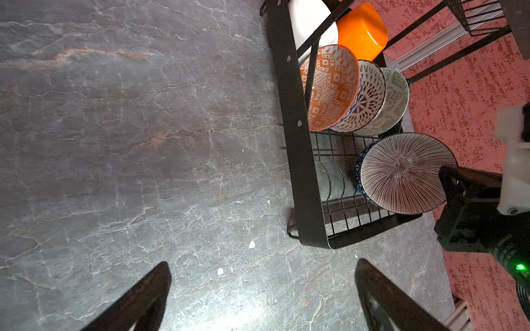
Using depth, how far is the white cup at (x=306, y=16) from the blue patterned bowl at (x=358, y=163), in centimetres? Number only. 22.9
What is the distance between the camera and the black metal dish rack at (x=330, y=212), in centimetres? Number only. 33.5
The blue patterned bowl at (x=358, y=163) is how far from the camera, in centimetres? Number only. 30.0
